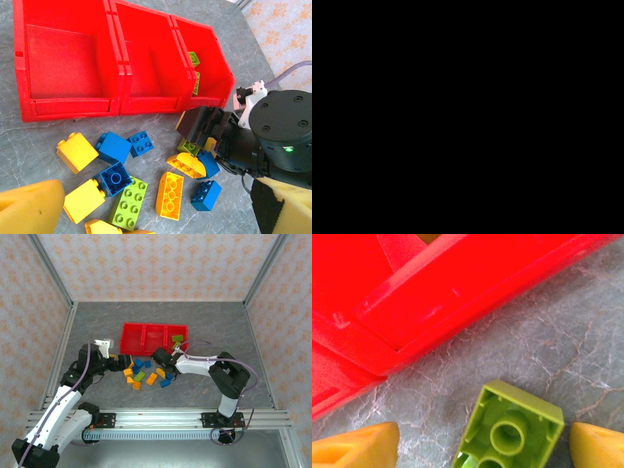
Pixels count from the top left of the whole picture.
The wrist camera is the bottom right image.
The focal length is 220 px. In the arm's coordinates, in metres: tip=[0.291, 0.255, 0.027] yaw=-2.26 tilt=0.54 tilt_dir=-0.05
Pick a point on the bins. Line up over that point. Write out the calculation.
Bins: pixel (416, 305)
Where the gripper would land: (485, 433)
Error right in the picture: about -0.013 m
Error up in the picture: about 0.052 m
Picture right, in the arm's axes = (cos(yaw), sin(yaw)) = (cos(-2.26), sin(-2.26)) = (-0.636, -0.772)
Picture up, in the arm's axes = (-sin(yaw), cos(yaw)) = (0.772, -0.636)
Move = error right * picture right + error up * picture up = -0.013 * (-0.636, -0.772) + 0.052 * (0.772, -0.636) = (0.048, -0.023) m
Target = tip + move = (0.291, 0.255) + (0.048, -0.023) = (0.339, 0.232) m
Distance to move = sqrt(0.048^2 + (-0.023)^2) = 0.053 m
Already lined up (within 0.02 m)? 0.053 >= 0.02, so no
